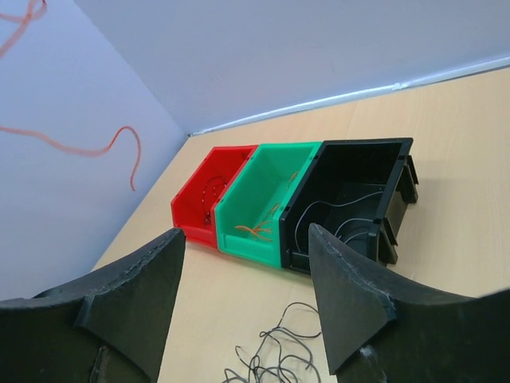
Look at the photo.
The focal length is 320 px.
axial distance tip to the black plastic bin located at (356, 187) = 0.21 metres.
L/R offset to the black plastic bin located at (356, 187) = Right 0.15 metres.
